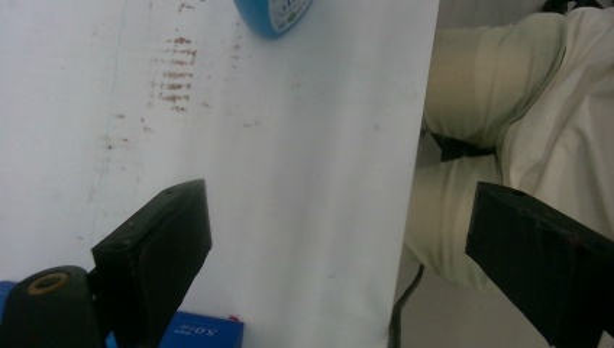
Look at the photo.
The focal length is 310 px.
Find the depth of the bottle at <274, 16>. 0.259 m
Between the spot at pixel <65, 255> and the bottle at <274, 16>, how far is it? 0.306 m
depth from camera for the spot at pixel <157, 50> 0.307 m
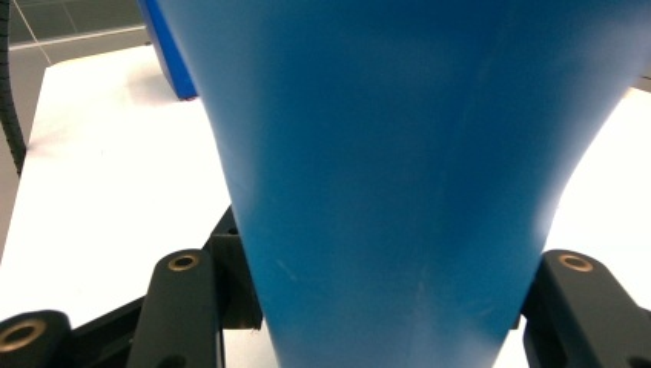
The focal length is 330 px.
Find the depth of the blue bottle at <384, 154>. 0.042 m
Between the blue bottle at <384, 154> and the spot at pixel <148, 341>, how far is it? 0.047 m
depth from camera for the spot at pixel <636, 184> 0.226 m
